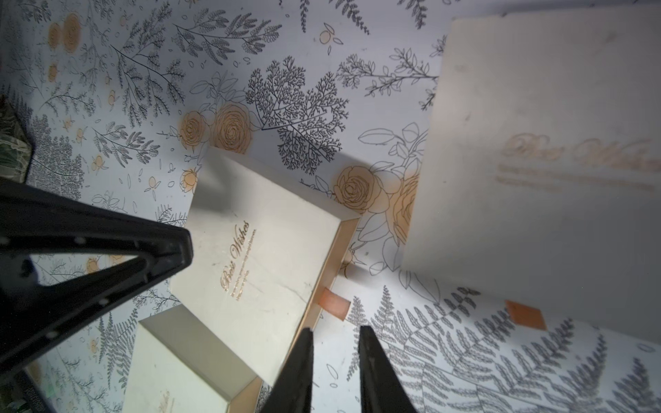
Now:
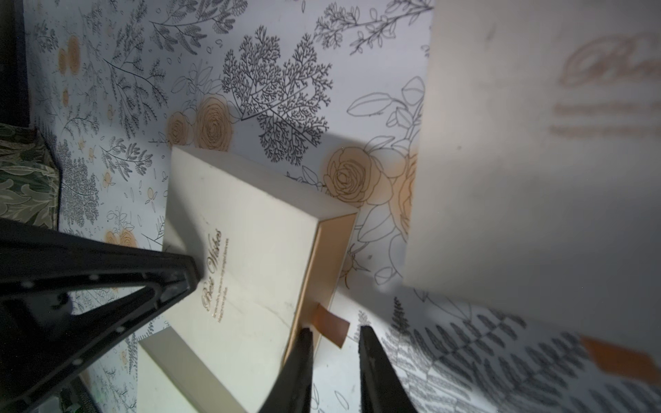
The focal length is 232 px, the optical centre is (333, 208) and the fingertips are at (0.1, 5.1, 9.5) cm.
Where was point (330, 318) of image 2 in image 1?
[334, 298]
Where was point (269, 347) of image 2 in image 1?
[285, 319]
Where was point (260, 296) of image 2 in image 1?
[282, 277]
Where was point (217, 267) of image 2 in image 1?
[240, 253]
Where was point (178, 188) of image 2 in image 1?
[207, 183]
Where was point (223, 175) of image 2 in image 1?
[258, 177]
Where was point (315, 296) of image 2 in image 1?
[324, 280]
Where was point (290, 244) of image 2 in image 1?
[315, 237]
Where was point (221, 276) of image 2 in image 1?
[243, 261]
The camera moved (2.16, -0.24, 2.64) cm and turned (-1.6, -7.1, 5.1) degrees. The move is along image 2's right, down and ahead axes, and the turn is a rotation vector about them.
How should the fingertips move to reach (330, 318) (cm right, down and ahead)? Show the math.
Same point in image 1: (334, 298)
Lens distortion: small
With the camera's turn undone = (334, 298) rotated by (1.6, 7.1, -5.1) degrees = (370, 290)
Shift in x = 370 - 330 = 40 px
Pixels from centre = 370 - 333 = 37 px
Depth = (focal length · move right - pixels from centre · move ahead) / shift = (232 · 2.16 - 37 · 2.64) / 40 = (501.12 - 97.68) / 40 = 403.44 / 40 = 10.1 cm
Right of the camera ≈ -0.1 cm
Down from the camera ≈ 4.5 cm
From the fingertips = (right, down, depth) - fingertips = (-0.1, 4.5, 10.1) - (0.1, 5.1, 9.5) = (-0.2, -0.6, 0.6) cm
Between the fingers? maybe
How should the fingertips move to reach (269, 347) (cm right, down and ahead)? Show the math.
Same point in image 1: (285, 319)
Lens distortion: small
With the camera's turn undone = (285, 319) rotated by (1.6, 7.1, -5.1) degrees = (324, 312)
Shift in x = 324 - 269 = 55 px
Pixels from centre = 324 - 333 = -9 px
Depth = (focal length · move right - pixels from centre · move ahead) / shift = (232 · 2.16 - (-9) · 2.64) / 55 = (501.12 - (-23.76)) / 55 = 524.88 / 55 = 9.5 cm
Right of the camera ≈ -2.7 cm
Down from the camera ≈ 5.4 cm
From the fingertips = (right, down, depth) - fingertips = (-2.7, 5.4, 9.5) - (0.1, 5.1, 9.5) = (-2.8, 0.3, 0.0) cm
Between the fingers? maybe
